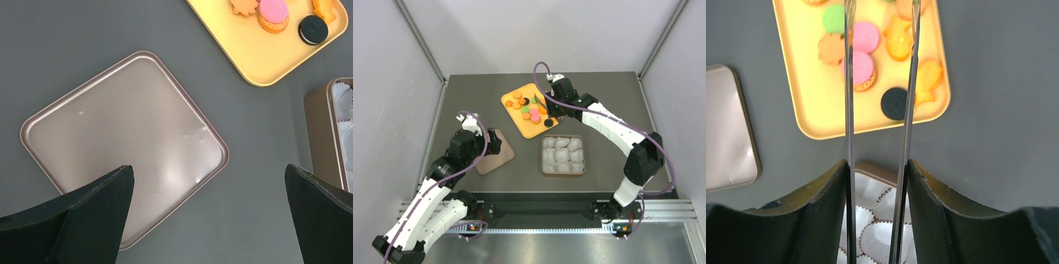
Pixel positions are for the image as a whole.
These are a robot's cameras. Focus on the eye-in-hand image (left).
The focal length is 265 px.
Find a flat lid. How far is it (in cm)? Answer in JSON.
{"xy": [122, 144], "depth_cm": 32.3}
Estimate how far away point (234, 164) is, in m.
0.353
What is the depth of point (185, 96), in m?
0.348
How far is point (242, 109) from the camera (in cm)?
36.8
